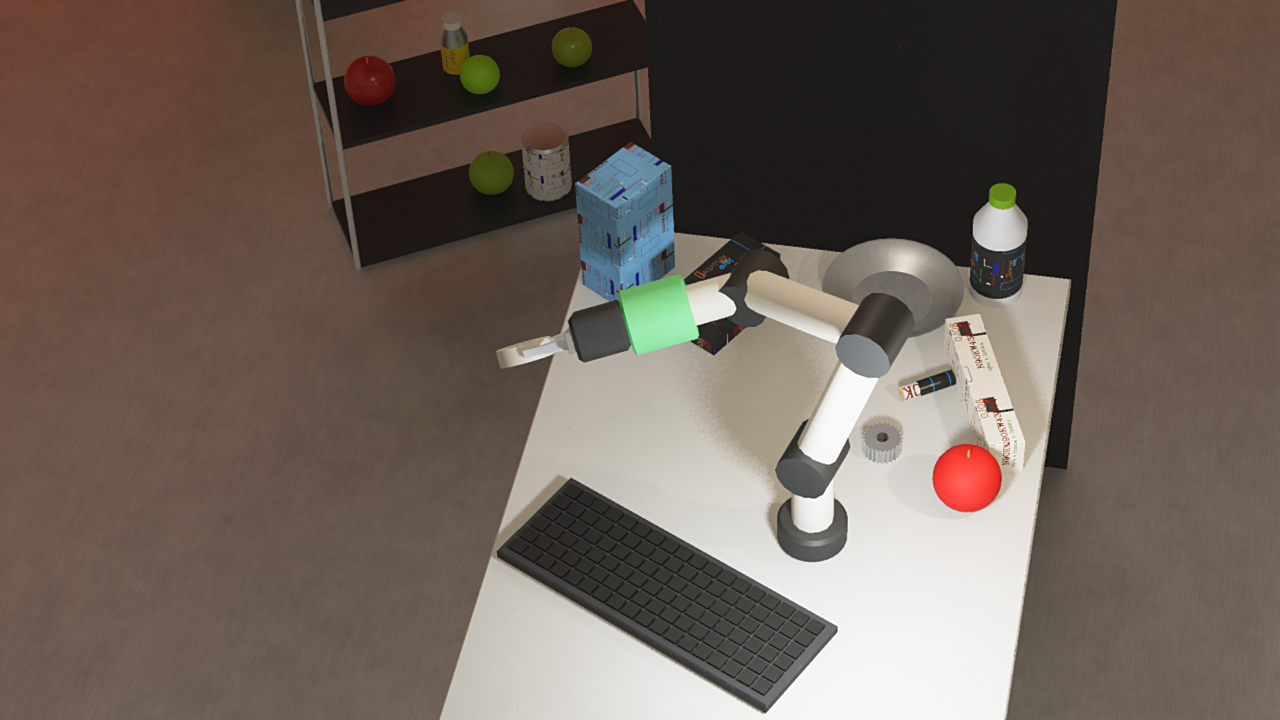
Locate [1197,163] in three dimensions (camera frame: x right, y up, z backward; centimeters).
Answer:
(89.1, 31.4, -454.5)

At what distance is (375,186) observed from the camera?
458.2cm

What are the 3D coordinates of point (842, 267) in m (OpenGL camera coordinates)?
(0.238, 0.109, -3.347)

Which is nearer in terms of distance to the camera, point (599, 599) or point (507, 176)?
point (599, 599)

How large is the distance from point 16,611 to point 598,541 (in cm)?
125.8

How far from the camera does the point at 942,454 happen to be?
10.136 feet

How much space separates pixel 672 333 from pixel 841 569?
1.024 feet

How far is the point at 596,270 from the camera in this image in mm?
3325

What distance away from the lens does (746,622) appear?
9.810 ft

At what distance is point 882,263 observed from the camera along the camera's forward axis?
336.1cm

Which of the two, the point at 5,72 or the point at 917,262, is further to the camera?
the point at 5,72

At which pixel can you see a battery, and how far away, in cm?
(927, 385), 321.3 cm

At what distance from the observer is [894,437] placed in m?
3.156

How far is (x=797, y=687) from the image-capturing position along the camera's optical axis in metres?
2.951

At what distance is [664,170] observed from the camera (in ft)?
10.685

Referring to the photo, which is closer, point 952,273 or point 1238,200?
point 952,273

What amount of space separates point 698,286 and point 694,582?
320 mm

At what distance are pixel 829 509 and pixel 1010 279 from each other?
0.421 meters
